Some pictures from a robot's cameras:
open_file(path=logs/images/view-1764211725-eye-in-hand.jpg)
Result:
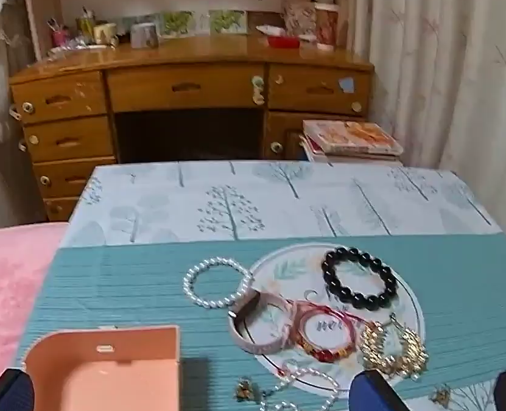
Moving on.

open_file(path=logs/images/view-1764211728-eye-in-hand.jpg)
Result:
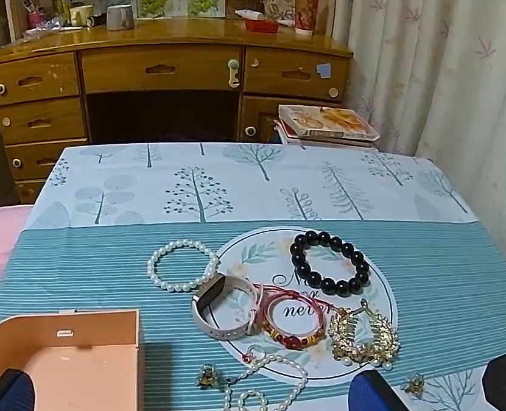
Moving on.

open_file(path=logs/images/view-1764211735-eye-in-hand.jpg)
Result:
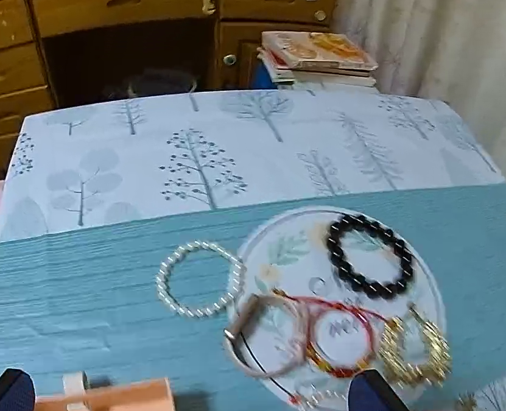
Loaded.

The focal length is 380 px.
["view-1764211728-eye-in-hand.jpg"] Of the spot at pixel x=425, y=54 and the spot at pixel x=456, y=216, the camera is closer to the spot at pixel x=456, y=216.
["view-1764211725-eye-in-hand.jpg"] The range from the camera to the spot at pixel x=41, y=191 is 1261 mm.
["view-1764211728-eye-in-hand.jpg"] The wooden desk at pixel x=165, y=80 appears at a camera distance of 1096 mm.
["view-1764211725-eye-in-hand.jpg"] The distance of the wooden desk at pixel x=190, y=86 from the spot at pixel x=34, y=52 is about 693 mm.
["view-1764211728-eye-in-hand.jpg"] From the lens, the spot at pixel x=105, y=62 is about 1032 mm away.
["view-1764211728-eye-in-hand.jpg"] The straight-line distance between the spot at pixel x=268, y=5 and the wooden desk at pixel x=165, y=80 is 619 mm.
